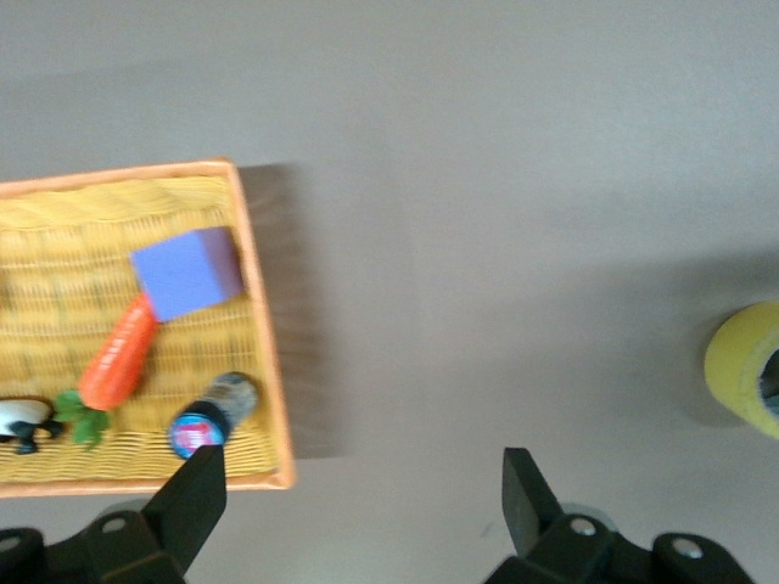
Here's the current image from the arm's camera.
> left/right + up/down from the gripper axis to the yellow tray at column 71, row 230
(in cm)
29.6 left, then 10.1 up
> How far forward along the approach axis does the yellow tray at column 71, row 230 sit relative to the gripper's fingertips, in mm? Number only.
288
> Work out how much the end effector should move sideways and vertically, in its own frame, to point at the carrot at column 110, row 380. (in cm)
25.3 left, then 3.8 down
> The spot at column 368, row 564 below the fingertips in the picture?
Yes
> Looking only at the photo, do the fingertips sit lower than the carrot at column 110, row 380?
Yes
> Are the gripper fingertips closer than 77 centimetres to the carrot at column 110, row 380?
Yes
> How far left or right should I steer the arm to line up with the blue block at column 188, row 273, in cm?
15.4 left
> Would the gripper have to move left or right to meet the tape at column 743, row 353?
right
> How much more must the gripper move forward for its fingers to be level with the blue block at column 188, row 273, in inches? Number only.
8.6
